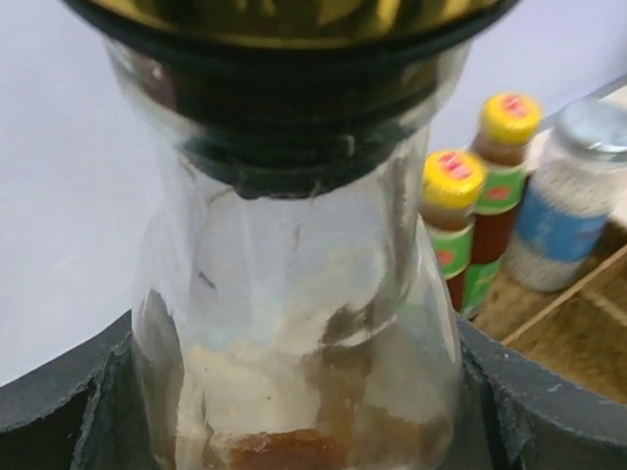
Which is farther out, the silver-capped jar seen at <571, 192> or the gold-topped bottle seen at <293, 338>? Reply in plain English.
I'd go with the silver-capped jar.

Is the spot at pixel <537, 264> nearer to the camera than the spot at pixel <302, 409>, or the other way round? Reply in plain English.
The closer one is the spot at pixel <302, 409>.

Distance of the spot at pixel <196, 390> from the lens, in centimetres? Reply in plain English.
Close to 8.5cm.

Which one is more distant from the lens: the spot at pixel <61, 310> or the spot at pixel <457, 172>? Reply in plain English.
The spot at pixel <61, 310> sits farther back.

